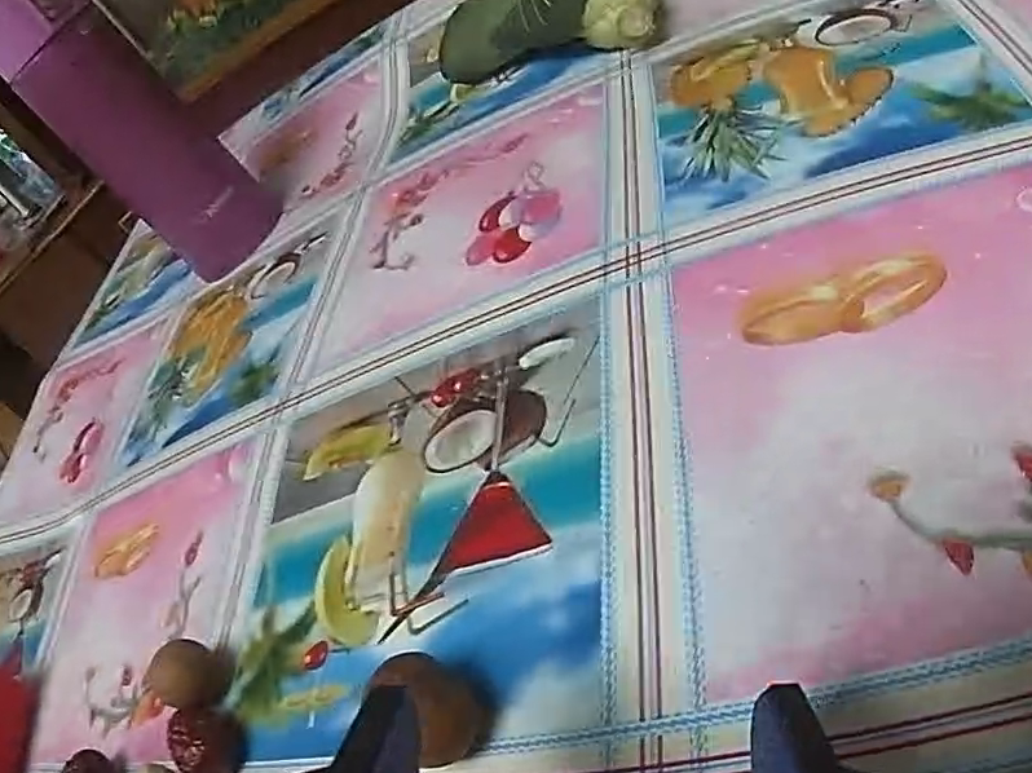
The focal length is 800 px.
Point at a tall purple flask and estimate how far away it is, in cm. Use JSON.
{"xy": [32, 23], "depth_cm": 26.5}
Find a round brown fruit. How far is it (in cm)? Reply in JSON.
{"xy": [449, 712], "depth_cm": 16.0}
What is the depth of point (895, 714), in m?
0.132
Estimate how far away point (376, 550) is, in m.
0.220
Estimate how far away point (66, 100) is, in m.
0.306
